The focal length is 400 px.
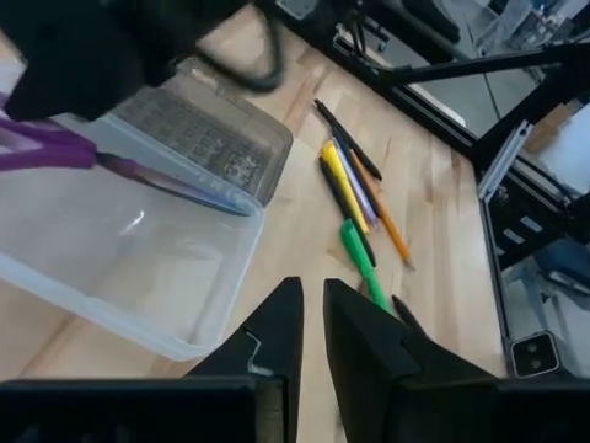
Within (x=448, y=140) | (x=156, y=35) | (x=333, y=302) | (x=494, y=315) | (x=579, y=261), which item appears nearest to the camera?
(x=333, y=302)

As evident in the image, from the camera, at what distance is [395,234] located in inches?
17.76

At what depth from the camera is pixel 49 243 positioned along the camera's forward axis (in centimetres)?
24.3

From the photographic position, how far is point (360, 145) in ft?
1.84

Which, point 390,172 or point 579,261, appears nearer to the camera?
point 390,172

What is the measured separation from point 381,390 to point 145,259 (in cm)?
23.9

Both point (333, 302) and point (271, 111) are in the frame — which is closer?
point (333, 302)

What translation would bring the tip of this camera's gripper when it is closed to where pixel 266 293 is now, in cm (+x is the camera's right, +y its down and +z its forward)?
(-2.8, 3.5, 19.7)

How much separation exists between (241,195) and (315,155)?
0.480 feet

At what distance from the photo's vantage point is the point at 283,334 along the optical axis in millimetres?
72

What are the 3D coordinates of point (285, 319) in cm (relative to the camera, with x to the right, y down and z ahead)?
(-0.2, 1.9, 7.9)

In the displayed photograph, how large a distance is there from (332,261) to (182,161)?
16.0 cm

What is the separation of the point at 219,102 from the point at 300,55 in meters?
0.28

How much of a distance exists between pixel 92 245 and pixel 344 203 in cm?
25.6

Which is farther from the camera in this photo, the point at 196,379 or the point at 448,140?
the point at 448,140

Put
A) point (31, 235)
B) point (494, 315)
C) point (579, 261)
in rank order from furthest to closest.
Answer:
point (579, 261), point (494, 315), point (31, 235)

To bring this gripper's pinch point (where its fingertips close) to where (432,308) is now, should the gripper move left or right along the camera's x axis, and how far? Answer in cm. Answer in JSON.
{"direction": "right", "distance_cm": 13.4}

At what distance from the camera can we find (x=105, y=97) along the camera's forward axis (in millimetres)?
156

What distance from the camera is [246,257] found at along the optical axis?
1.038 feet

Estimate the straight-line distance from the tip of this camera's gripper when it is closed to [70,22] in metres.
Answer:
0.12

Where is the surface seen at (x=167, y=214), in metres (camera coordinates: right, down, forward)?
(-0.098, -0.005, 0.302)

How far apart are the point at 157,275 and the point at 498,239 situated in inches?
29.70

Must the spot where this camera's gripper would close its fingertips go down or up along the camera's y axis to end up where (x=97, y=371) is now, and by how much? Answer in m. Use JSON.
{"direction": "down", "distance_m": 0.064}

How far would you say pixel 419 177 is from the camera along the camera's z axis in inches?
23.54

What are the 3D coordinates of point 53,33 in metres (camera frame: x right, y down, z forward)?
(-0.083, -0.065, 0.133)

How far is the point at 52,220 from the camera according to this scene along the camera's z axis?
9.92 inches

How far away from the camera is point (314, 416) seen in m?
0.27
